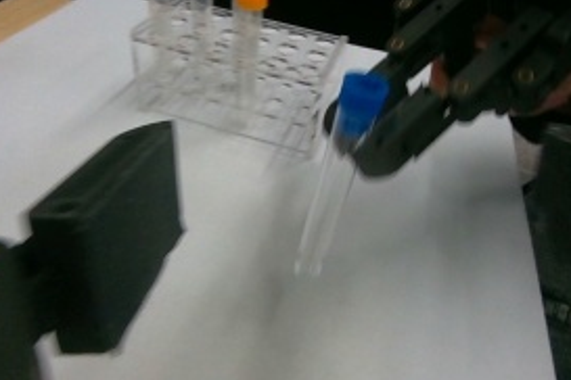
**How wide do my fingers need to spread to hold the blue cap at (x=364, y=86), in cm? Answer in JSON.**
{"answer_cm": 1.5}

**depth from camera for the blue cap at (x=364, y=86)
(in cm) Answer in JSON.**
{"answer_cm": 16.0}

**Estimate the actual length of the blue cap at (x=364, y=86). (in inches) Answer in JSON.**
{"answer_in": 0.8}

